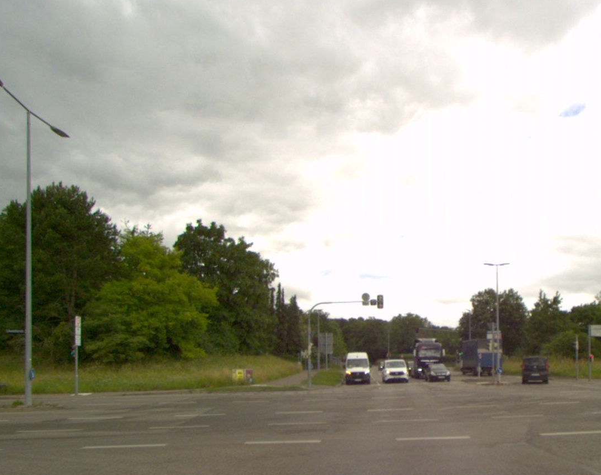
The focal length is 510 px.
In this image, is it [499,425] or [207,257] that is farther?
[207,257]

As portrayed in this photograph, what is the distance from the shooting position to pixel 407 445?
9413mm

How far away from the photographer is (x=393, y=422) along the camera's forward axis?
42.8ft

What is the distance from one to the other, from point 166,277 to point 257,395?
1028 inches

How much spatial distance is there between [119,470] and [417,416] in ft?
28.6

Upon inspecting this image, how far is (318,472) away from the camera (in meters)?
7.31

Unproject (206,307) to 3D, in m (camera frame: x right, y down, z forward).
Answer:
(-9.92, 7.96, 59.70)

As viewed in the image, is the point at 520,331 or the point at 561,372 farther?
the point at 520,331

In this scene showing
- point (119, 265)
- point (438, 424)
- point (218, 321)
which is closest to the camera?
point (438, 424)

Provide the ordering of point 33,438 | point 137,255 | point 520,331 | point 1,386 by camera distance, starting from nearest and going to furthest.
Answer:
point 33,438 < point 1,386 < point 137,255 < point 520,331

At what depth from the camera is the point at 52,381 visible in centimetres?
3771

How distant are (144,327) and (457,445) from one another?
38483mm

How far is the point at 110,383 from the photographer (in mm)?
34744

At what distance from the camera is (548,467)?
828cm

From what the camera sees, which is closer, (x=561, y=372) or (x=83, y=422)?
(x=83, y=422)

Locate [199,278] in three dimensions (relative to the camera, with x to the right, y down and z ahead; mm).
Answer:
(-10664, 4842, 61176)

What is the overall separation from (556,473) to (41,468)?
29.8 feet

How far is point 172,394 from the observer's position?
97.9 ft

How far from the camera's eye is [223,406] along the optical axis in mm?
20997

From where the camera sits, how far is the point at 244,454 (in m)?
9.39

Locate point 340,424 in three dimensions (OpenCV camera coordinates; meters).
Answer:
(1.05, 5.02, 13.38)

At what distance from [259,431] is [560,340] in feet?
177

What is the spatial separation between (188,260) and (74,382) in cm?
2754
